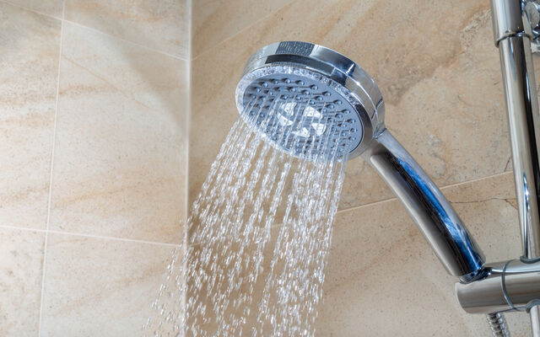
Ignore everything else; how wide is the shower handle seen at column 427, row 207 (cm)?
About 2.6 centimeters, judging by the image.
What is the distance between the shower head nozzle seen at column 310, row 100 and the shower handle seen at column 427, row 207, measured point to point (cm)?
About 11.7 centimeters.
Hey, how wide's the shower head nozzle (cm)?
About 10.5 centimeters across.
narrower than 4.3 centimeters, the shower head rim? Reply YES or NO.
NO
